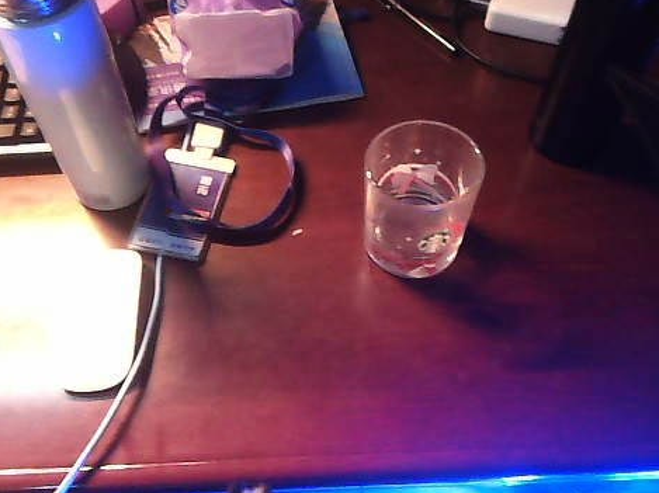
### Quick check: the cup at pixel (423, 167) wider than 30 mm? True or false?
true

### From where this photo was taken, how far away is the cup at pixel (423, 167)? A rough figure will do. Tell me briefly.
456 mm.

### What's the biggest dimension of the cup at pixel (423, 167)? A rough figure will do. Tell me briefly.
That's around 114 mm.

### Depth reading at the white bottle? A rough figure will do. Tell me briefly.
371 mm or so.

